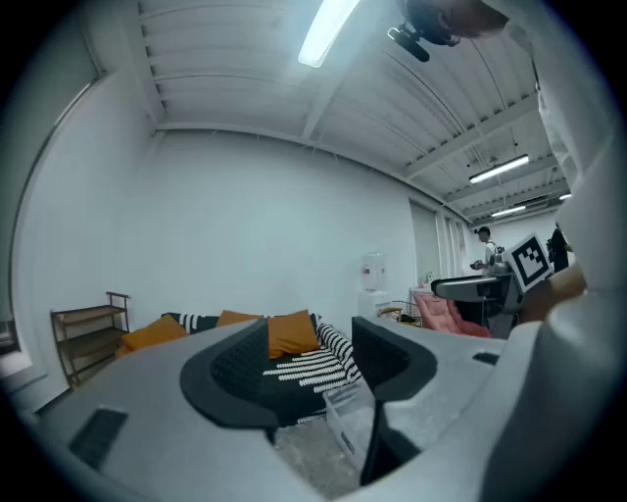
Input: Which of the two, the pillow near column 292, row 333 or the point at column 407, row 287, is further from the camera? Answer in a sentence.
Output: Between the pillow near column 292, row 333 and the point at column 407, row 287, the more distant from the lens is the point at column 407, row 287.
